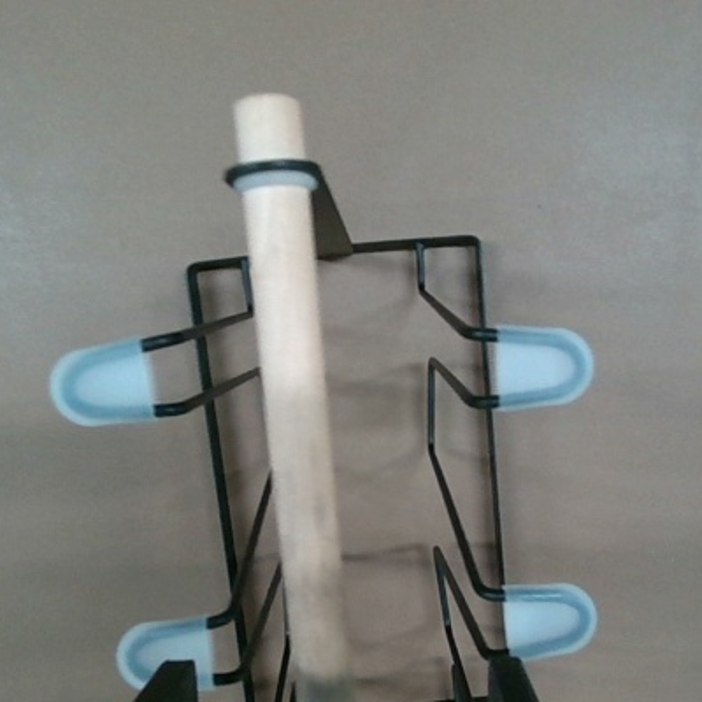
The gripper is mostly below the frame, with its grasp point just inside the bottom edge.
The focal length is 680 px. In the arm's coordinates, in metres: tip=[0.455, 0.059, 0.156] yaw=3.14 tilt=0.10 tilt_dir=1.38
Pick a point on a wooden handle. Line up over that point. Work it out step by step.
Wooden handle: pixel (295, 455)
Where the gripper would land: (343, 686)
Gap right in the image ~ -0.007 m
Gap up in the image ~ 0.061 m
Image right, in the arm's axes = (cos(yaw), sin(yaw)) = (cos(3.14), sin(3.14)) = (-1.000, 0.002)
Image up, in the arm's axes = (-sin(yaw), cos(yaw)) = (-0.002, -1.000)
Move = gap right * image right + gap up * image up = -0.007 * (-1.000, 0.002) + 0.061 * (-0.002, -1.000) = (0.007, -0.061) m
New position = tip + move = (0.455, 0.059) + (0.007, -0.061) = (0.462, -0.002) m
Length of the move = sqrt(0.007**2 + (-0.061)**2) = 0.061 m
Lined up already (within 0.02 m)? 0.061 >= 0.02, so no
